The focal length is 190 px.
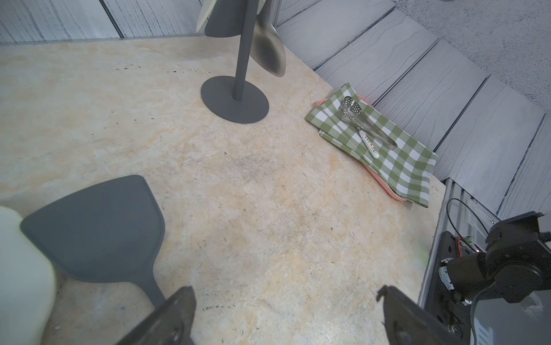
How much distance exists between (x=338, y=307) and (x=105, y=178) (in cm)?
33.6

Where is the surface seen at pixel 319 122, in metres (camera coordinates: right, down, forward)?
(0.086, -0.128, 0.441)

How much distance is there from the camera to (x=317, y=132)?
44.3 cm

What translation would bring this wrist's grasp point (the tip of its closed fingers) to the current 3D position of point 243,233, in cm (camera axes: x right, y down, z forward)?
(-5.3, 1.4, 16.7)

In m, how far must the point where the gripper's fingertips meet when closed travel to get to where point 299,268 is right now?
0.181

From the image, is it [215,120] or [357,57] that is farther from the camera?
[357,57]

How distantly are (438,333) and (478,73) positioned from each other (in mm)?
595

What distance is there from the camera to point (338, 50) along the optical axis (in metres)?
0.568

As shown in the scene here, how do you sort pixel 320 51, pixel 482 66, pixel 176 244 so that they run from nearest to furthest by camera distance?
pixel 176 244 → pixel 482 66 → pixel 320 51

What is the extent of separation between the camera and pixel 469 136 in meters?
0.484

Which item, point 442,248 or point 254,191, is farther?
point 442,248

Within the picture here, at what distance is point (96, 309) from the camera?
0.584 ft

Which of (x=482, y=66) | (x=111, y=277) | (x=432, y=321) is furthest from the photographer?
(x=482, y=66)

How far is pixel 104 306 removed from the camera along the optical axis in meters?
0.181

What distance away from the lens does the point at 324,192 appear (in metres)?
0.353

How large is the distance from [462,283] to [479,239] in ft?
0.695

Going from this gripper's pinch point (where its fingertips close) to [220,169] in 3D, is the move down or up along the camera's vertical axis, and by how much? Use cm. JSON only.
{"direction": "up", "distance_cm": 7.0}

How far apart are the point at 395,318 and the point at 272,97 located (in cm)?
45.0

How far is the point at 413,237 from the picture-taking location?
14.88 inches

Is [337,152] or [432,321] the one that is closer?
[432,321]

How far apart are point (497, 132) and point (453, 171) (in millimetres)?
119

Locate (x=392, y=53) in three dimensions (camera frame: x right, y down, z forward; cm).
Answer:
(28.6, -31.3, 50.0)

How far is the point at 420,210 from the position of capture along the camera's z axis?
0.427 m

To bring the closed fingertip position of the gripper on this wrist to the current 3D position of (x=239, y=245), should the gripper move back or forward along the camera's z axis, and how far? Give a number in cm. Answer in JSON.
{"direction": "forward", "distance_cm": 15.7}

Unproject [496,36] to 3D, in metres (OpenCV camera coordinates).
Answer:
(0.431, -0.278, 0.388)

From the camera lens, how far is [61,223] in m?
0.170

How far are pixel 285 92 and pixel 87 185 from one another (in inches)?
16.18
